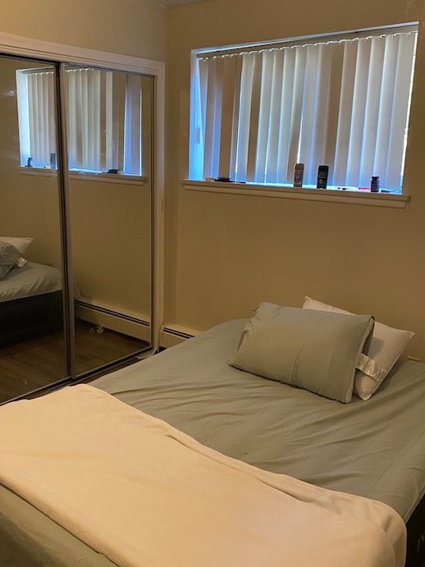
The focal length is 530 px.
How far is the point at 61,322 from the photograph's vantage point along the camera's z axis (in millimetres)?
3150

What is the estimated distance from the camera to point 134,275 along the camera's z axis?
355cm

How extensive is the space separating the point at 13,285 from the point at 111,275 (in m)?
0.67

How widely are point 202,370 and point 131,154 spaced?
1.62 meters

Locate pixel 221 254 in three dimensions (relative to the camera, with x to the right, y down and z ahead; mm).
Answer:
(59, -183, 3360)

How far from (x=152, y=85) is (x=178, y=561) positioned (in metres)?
2.82

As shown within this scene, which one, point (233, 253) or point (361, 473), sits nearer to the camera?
point (361, 473)

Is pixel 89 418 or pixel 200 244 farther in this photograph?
pixel 200 244

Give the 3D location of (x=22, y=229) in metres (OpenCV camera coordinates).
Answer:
(-1.03, -0.29, 2.84)

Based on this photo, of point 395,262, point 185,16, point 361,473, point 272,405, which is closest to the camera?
point 361,473

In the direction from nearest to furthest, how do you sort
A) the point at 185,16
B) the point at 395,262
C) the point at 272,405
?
1. the point at 272,405
2. the point at 395,262
3. the point at 185,16

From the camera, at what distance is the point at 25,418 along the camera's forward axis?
1880 millimetres

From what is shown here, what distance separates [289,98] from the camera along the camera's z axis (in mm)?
2960

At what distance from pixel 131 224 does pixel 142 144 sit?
517 mm

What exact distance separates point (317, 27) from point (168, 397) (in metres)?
2.00

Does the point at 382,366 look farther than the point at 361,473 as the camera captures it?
Yes

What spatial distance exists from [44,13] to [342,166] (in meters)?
1.72

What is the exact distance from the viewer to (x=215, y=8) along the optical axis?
3064 mm

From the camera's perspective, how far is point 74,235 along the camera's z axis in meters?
3.05

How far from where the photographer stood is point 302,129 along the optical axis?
2950mm

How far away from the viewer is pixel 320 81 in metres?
2.83

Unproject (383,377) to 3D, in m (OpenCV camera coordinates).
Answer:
(0.73, 0.40, 2.28)

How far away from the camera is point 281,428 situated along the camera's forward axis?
77.7 inches
